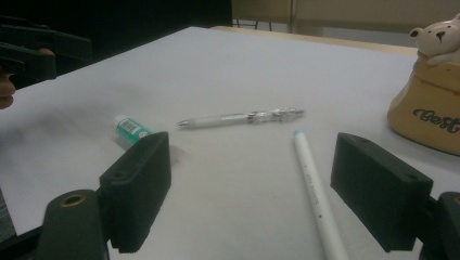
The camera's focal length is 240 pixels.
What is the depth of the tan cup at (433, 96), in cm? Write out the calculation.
Real size ≈ 7.2 cm
Edges: (421, 143), (443, 63)
Apparent size = √((443 - 421)² + (143 - 63)²) = 83 px
Depth = focal length × real size / apparent size = 240 × 7.2 / 83 = 20.8 cm
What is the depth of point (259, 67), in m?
0.396
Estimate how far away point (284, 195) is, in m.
0.191
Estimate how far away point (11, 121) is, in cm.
33.8
